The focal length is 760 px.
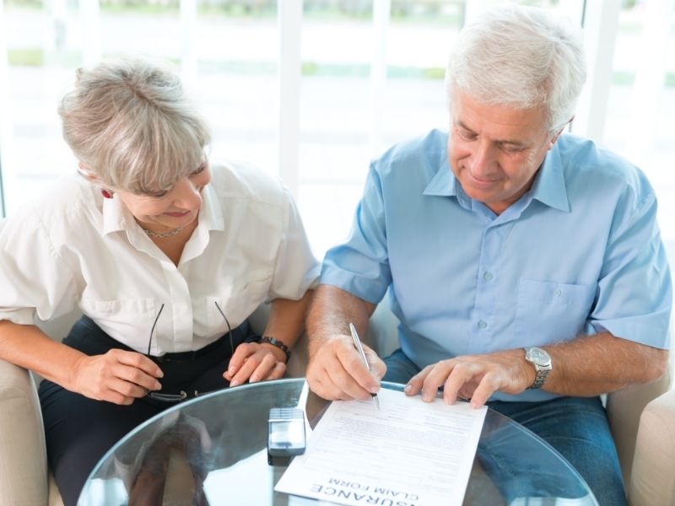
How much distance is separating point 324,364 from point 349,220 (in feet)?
5.20

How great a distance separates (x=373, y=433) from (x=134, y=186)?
2.04ft

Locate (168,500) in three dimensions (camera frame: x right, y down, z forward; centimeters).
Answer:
(-27, 40, 121)

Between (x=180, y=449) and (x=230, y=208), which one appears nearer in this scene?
(x=180, y=449)

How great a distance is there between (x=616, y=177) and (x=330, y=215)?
158 cm

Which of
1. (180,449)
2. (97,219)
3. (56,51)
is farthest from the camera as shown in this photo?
(56,51)

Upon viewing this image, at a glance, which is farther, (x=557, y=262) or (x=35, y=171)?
(x=35, y=171)

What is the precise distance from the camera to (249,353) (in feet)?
5.41

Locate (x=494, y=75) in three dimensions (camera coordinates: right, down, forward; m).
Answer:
(0.29, -0.32, 1.38)

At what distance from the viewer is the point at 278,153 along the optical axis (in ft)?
7.96

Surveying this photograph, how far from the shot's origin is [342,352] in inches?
54.7

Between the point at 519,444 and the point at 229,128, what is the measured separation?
229 centimetres

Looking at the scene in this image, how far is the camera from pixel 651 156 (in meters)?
2.79

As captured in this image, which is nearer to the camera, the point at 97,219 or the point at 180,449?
the point at 180,449

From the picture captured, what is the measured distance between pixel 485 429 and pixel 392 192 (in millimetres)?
598

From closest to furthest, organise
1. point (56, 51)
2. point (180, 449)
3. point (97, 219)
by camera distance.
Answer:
point (180, 449), point (97, 219), point (56, 51)

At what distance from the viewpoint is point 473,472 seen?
124cm

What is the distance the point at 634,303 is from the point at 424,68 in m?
1.54

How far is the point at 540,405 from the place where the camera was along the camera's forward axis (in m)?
1.68

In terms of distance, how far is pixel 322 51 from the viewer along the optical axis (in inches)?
110

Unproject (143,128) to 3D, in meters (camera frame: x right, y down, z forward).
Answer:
(-0.35, -0.22, 1.36)

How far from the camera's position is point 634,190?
5.29 feet

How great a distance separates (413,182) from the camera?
171 centimetres
